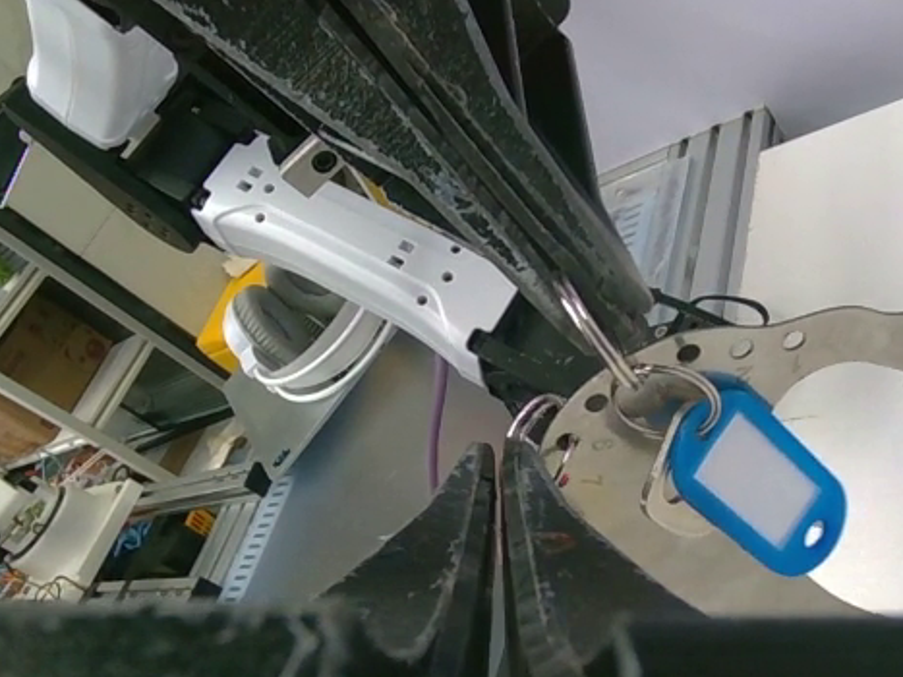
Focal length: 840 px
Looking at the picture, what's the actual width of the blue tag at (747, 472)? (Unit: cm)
2.2
